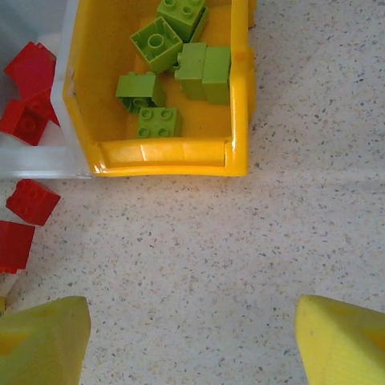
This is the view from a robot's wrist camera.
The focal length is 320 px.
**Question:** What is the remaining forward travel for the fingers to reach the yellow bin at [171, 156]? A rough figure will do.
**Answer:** around 142mm

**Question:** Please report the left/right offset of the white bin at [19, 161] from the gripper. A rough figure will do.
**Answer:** left 140mm

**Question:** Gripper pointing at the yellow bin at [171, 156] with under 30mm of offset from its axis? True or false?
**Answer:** true

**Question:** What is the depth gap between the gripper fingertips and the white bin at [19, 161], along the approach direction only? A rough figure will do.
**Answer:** around 173mm

